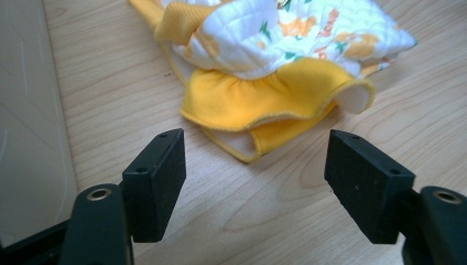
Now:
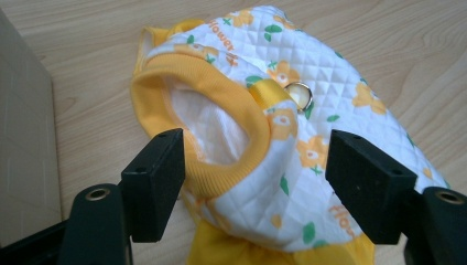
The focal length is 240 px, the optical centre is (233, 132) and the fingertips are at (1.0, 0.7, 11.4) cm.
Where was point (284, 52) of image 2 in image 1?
out of view
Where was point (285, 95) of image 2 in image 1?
out of view
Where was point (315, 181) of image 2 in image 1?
[296, 42]
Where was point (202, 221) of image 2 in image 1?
[194, 71]
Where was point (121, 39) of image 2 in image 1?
out of view
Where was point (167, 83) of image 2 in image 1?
out of view
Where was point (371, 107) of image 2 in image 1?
out of view
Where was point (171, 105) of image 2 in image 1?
[159, 1]
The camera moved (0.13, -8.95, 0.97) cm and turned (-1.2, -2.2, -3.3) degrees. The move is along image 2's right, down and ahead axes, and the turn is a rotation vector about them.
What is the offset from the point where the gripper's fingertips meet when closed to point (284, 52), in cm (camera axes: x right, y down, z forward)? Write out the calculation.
In image 1: out of view, so can't triangulate
Depth ≈ 19.0 cm
Right of the camera = (x - centre x) · depth / focal length = (284 - 233) · 19.0 / 240 = 4.0 cm
Down from the camera = (y - centre y) · depth / focal length = (52 - 132) · 19.0 / 240 = -6.3 cm
Offset = (right, down, depth) - fingertips = (4.0, -6.3, 19.0) - (1.0, 0.7, 11.4) = (3.0, -7.0, 7.6) cm
Is that point where the fingertips would close? no
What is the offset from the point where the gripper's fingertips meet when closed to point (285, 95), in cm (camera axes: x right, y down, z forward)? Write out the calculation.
In image 1: out of view, so can't triangulate
Depth ≈ 15.6 cm
Right of the camera = (x - centre x) · depth / focal length = (285 - 233) · 15.6 / 240 = 3.4 cm
Down from the camera = (y - centre y) · depth / focal length = (95 - 132) · 15.6 / 240 = -2.4 cm
Offset = (right, down, depth) - fingertips = (3.4, -2.4, 15.6) - (1.0, 0.7, 11.4) = (2.4, -3.1, 4.2) cm
Is that point where the fingertips would close? no
